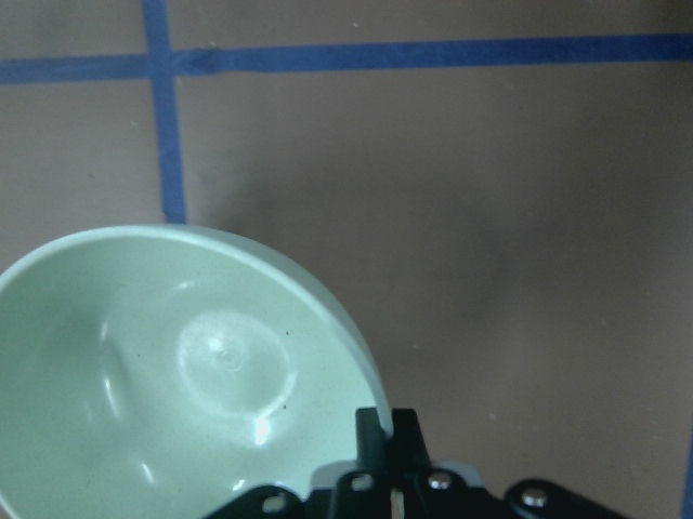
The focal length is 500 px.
Looking at the surface at (x=222, y=31) and the surface at (x=91, y=239), the camera sits closer to the surface at (x=91, y=239).
The distance from the camera to the surface at (x=317, y=223) comes out to 22.1 centimetres.
Measured from the camera, the surface at (x=161, y=460) is 20.1 centimetres away.
Relative to the camera, the surface at (x=238, y=185) sits at a depth of 21.9 centimetres.
Judging by eye, the surface at (x=429, y=288) is 22.4 centimetres from the camera.
In camera coordinates, the surface at (x=326, y=63) has a depth of 20.5 centimetres.
